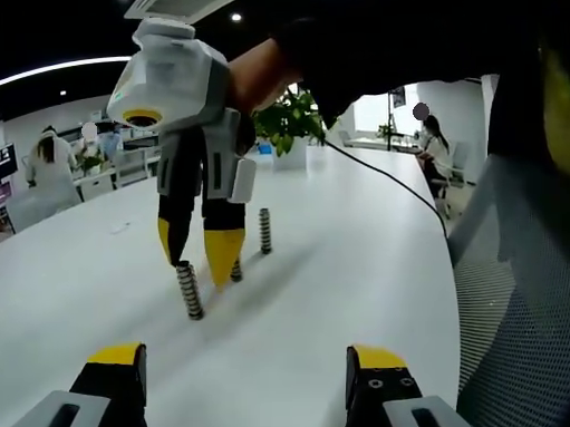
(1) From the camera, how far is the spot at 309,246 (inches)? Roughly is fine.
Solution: I'd say 13 in.
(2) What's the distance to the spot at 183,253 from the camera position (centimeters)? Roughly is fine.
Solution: About 31 cm from the camera.
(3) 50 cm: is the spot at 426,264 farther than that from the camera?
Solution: no
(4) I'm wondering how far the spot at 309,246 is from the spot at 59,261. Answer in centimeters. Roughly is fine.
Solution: It's about 45 cm.
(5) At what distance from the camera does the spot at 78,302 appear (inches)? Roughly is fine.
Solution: Its depth is about 8 in.
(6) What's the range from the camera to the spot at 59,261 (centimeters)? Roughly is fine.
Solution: Roughly 28 cm.
